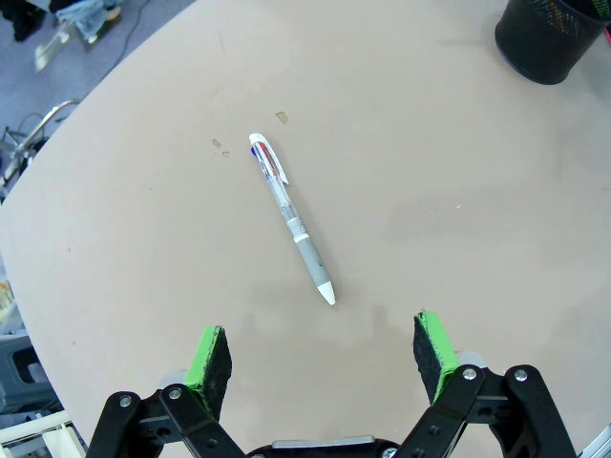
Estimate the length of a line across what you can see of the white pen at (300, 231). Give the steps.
True span ~ 14.2 cm
Endpoints: (254, 133), (334, 303)
Span in the image = sqrt((334 - 254)**2 + (303 - 133)**2) = 188 px
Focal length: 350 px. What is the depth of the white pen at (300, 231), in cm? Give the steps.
Distance = focal length * true span / span in the image = 350 * 14.2 / 188 = 26.4 cm
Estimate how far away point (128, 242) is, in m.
0.279
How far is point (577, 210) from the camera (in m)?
0.217
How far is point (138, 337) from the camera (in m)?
0.269
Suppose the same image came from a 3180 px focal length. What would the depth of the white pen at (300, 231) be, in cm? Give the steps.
Distance = focal length * true span / span in the image = 3180 * 14.2 / 188 = 240.2 cm
